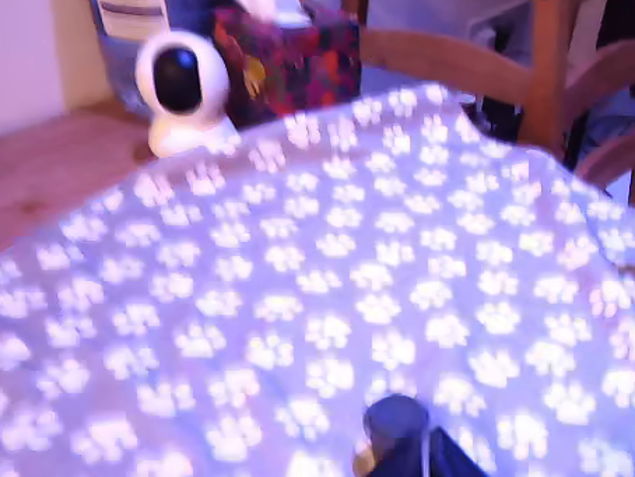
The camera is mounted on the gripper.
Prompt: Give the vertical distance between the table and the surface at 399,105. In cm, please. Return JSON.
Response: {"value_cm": 3.7}

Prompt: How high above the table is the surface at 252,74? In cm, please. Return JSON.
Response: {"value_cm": 7.1}

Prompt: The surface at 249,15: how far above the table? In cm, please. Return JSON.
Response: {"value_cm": 11.7}

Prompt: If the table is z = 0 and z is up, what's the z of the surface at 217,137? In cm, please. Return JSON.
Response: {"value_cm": 3.1}

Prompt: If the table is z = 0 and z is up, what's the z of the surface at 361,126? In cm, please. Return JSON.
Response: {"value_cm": 2.6}

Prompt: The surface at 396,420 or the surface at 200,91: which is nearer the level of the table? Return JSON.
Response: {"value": "surface at 396,420"}

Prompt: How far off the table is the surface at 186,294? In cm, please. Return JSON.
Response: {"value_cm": 0.0}

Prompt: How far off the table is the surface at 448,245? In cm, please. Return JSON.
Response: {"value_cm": 0.0}

